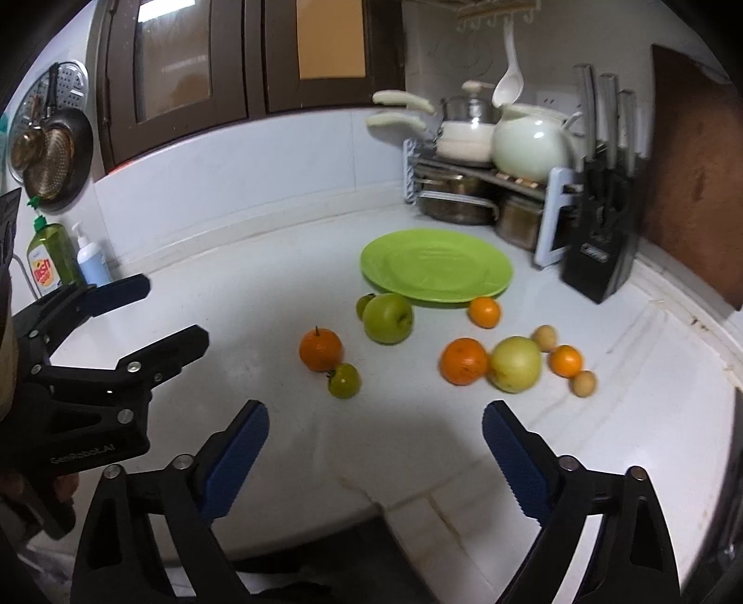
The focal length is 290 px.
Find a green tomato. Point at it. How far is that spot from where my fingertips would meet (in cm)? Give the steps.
Where the fingertips would meet: at (377, 398), depth ~ 12.9 cm
Green tomato: at (345, 381), depth ~ 23.3 cm
Ahead = object depth - fingertip depth = 23.3 - 12.9 = 10.4 cm
Right of the fingertips ~ -2.6 cm
Down from the fingertips ~ 1.5 cm
Distance = sqrt(ahead**2 + right**2 + down**2) = sqrt(10.4**2 + (-2.6)**2 + 1.5**2) = 10.8 cm
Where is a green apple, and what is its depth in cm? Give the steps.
Pixel: (388, 318)
Edges: (362, 319), (413, 319)
Span in the image = 413 - 362 = 51 px
Real span ~ 5.0 cm
Depth = focal length * real span / span in the image = 290 * 5.0 / 51 = 28.4 cm
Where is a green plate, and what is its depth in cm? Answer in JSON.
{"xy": [437, 266], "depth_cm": 41.2}
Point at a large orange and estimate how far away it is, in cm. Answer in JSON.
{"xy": [465, 361], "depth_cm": 22.9}
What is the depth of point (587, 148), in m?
0.25
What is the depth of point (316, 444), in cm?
20.8
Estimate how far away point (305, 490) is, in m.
0.18
